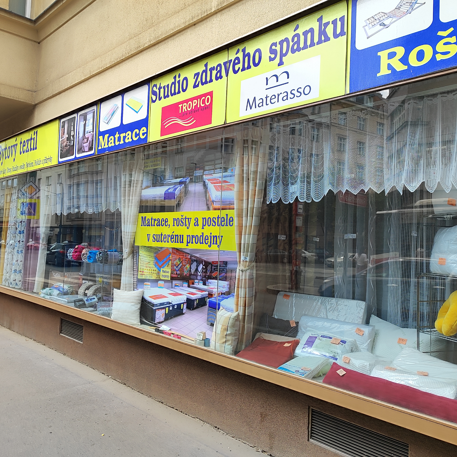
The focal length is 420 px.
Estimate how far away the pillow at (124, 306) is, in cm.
493.9
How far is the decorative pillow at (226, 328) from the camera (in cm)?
377.0
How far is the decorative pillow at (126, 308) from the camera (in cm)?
493.9
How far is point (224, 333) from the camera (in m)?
3.710
